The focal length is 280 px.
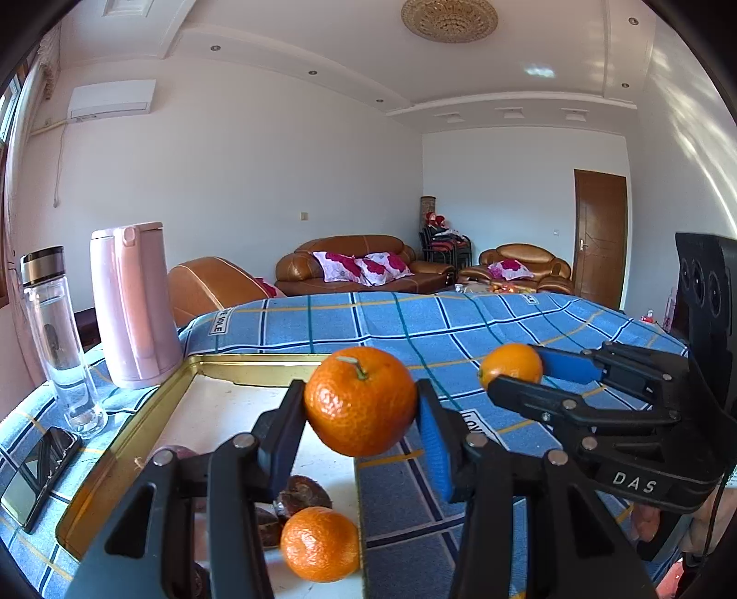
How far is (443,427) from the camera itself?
0.08 m

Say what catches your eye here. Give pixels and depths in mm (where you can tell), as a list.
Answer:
- gold tin tray [138,415]: 182 mm
- stemmed mandarin [360,400]: 94 mm
- glass bottle [60,341]
- small mandarin [320,544]: 106 mm
- pink kettle [131,304]: 243 mm
- phone [39,475]

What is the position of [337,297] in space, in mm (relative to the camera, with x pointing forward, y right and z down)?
(503, -40, -30)

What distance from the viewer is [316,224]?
3.02 meters

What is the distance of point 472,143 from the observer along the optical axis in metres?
3.69

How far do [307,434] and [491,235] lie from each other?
4.43m

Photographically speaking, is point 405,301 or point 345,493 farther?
point 405,301

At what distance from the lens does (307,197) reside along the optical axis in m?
2.86

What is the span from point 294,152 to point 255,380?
2964 millimetres

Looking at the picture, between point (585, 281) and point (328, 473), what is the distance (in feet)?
14.92

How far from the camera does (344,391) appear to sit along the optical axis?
3.73 inches

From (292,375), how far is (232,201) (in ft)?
8.18

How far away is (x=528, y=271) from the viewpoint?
310.1cm

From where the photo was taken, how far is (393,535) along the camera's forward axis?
0.15 meters

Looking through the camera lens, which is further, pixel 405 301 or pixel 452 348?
pixel 405 301

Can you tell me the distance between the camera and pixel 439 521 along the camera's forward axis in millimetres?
154

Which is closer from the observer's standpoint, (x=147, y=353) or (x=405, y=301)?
(x=147, y=353)

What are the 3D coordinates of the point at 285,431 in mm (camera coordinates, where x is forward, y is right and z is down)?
(84, -24, 38)
